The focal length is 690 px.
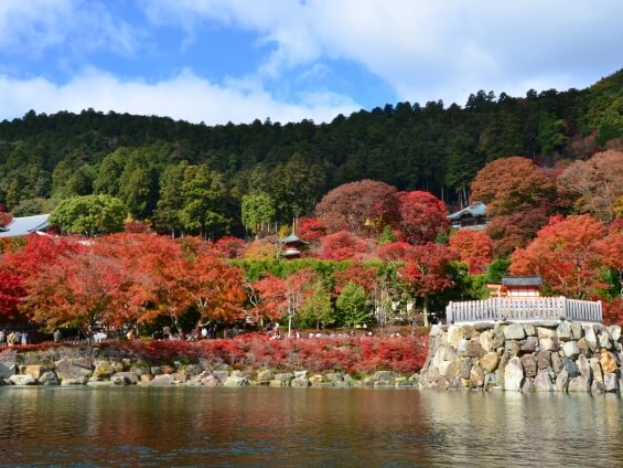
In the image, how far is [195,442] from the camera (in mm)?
14072

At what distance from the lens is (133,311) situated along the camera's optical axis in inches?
1443

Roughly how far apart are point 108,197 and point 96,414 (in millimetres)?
54165

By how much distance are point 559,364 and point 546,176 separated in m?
39.2

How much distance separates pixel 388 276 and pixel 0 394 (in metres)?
25.5

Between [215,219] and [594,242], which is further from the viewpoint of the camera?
[215,219]

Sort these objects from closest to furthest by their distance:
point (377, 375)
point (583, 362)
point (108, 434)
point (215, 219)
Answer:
point (108, 434), point (583, 362), point (377, 375), point (215, 219)

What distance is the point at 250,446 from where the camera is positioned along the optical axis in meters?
13.6

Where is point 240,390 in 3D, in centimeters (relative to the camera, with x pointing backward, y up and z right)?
(-2935, -665, -301)

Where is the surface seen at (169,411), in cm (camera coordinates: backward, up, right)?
(-1989, -511, -411)

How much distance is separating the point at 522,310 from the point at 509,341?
4.57 feet

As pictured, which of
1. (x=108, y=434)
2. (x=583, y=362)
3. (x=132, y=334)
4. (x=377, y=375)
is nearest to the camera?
(x=108, y=434)

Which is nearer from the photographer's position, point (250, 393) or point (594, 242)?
point (250, 393)

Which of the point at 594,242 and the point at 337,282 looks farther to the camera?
the point at 337,282

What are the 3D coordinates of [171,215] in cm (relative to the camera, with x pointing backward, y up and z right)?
(-7297, 193, -1483)

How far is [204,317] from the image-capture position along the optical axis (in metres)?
40.6

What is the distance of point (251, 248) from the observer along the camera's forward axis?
63.8 meters

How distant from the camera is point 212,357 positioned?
35.6 metres

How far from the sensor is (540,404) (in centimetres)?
2116

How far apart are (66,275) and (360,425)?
2381cm

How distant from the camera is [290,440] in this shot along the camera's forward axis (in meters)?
14.3

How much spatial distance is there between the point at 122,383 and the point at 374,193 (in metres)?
36.0

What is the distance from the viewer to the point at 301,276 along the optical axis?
4276cm
